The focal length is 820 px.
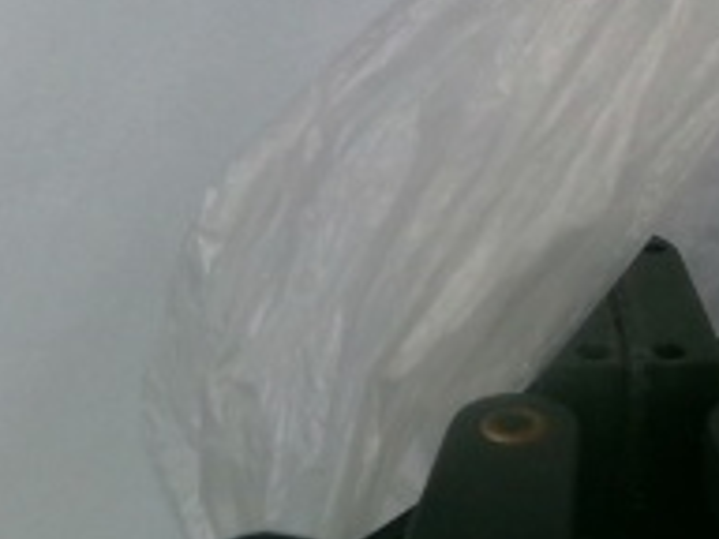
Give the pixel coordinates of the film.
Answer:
(514, 147)

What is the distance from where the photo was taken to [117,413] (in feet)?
0.445

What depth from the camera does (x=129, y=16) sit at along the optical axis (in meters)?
0.140

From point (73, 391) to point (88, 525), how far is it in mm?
21

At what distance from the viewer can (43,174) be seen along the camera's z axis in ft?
0.465

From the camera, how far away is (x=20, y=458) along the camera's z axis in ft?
0.453

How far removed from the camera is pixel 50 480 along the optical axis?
13.7 centimetres

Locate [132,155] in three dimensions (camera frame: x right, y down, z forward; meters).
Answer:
(-0.035, -0.019, 0.140)

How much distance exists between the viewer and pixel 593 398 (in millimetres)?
76

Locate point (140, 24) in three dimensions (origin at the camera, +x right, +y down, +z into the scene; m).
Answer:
(-0.034, -0.040, 0.139)

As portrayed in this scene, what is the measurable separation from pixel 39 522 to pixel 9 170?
55 mm

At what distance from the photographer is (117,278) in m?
0.141

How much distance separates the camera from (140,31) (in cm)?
13.9

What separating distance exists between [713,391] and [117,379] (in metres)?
0.096

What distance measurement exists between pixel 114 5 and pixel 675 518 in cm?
11.7
